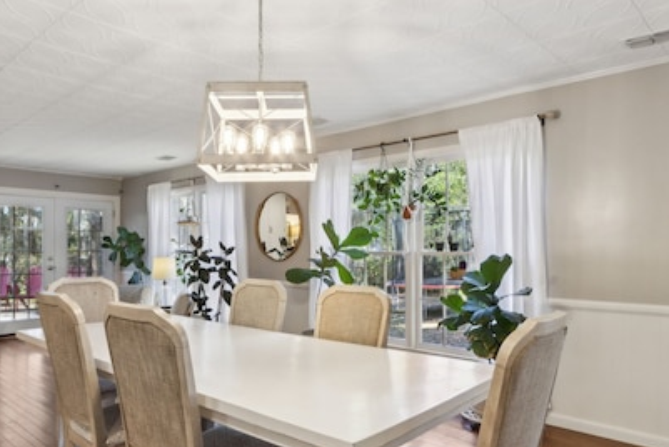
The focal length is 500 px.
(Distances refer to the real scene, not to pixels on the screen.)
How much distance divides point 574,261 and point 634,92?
1116 mm

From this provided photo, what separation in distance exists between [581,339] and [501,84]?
6.03ft

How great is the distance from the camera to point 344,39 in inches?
110

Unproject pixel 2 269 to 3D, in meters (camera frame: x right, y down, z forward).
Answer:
(-4.56, 0.64, 6.70)

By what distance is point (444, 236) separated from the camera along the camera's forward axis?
4.13 metres

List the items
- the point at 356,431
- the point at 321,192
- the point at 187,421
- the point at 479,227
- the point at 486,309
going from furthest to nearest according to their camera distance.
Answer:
the point at 321,192
the point at 479,227
the point at 486,309
the point at 187,421
the point at 356,431

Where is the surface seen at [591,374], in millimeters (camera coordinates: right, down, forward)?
(1706, 1011, 3258)

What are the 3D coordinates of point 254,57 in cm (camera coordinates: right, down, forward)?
(-48, -98, 304)

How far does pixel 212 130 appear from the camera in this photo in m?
2.19

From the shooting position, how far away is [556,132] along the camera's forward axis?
11.5 ft

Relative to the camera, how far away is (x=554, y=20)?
2592mm

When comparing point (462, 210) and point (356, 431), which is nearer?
point (356, 431)

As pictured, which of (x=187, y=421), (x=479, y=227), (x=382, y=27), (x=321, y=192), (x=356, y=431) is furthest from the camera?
(x=321, y=192)

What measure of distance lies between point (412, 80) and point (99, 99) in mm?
2352

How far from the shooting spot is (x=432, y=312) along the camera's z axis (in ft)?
13.7

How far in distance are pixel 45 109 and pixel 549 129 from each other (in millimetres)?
3899

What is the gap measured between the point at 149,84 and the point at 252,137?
1752 millimetres

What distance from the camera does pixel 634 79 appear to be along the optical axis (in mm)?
3225

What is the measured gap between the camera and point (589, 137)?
337cm

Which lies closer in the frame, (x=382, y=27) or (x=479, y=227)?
(x=382, y=27)

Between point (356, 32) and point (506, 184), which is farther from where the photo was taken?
point (506, 184)

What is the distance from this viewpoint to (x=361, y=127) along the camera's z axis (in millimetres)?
4670

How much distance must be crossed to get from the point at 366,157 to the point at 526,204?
1.56 metres
